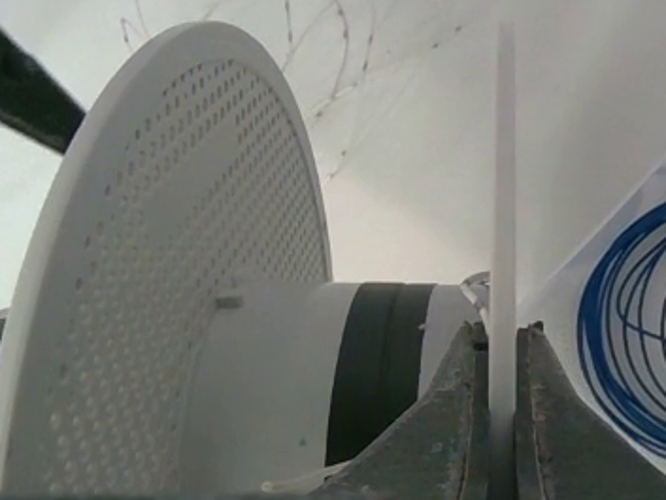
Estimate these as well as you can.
The range from the camera to the surface at (257, 340) is 17.0 cm.
The surface at (621, 225) appears at a camera distance of 36.9 cm.
The segment joining the surface at (578, 491) and the surface at (449, 499) has a length of 1.2 cm.
Along the camera's viewing axis, the surface at (599, 163) is 38.1 cm out.
Along the camera's viewing axis, the surface at (578, 491) is 7.4 cm out.
Between the surface at (449, 499) and the surface at (436, 429), the greater distance from the camera belongs to the surface at (436, 429).
